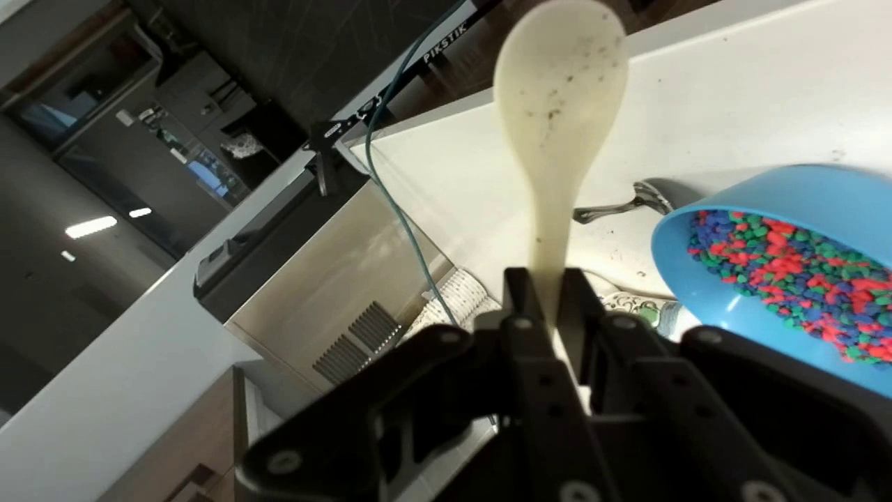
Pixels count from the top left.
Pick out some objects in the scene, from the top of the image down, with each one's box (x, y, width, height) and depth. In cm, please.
1. blue bowl: [652, 165, 240, 232], 24.1 cm
2. metal box with vents: [195, 166, 257, 227], 114.6 cm
3. silver metal spoon: [573, 181, 102, 44], 40.8 cm
4. colorful pebble: [688, 211, 204, 159], 31.8 cm
5. white woven cloth: [403, 269, 98, 71], 117.6 cm

